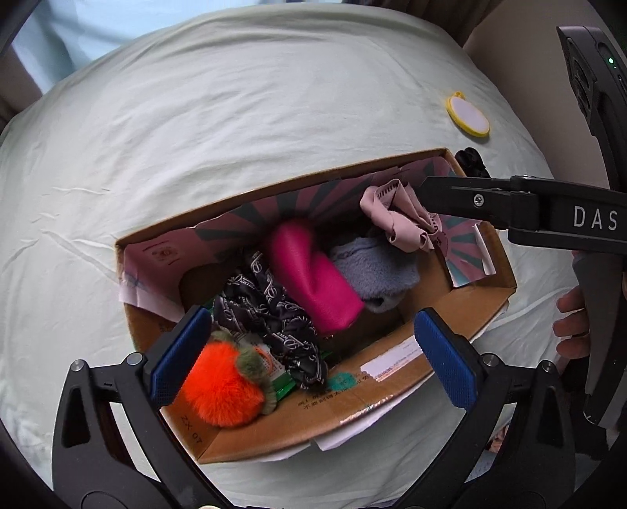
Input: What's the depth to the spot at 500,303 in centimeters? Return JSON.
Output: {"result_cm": 16.9}
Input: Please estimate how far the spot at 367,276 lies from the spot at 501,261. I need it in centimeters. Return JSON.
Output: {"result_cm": 14.2}
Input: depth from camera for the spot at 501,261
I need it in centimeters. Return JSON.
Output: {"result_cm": 18.6}
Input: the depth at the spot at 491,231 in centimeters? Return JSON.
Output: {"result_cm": 19.1}
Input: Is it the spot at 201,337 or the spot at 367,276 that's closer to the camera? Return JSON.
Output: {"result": "spot at 201,337"}
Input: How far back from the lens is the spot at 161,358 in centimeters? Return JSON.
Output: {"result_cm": 6.8}
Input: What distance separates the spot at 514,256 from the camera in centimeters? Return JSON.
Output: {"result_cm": 30.3}
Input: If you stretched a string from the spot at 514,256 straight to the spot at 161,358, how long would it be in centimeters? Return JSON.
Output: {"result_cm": 46.0}
